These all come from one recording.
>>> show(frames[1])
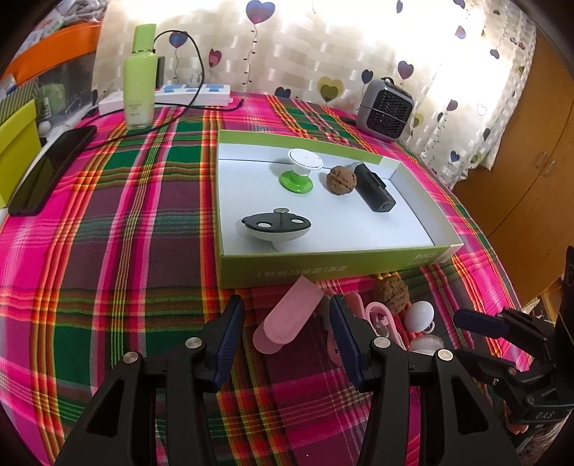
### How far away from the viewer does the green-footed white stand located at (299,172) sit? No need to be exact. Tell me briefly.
Close to 192 millimeters.

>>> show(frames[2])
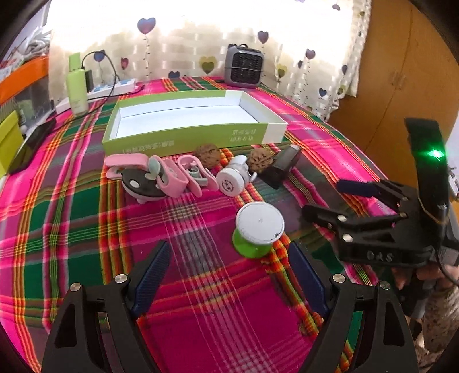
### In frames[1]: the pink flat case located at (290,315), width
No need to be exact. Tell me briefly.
My estimate is 17 millimeters.

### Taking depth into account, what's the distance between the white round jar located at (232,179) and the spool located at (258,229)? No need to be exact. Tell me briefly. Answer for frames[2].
Roughly 56 millimeters.

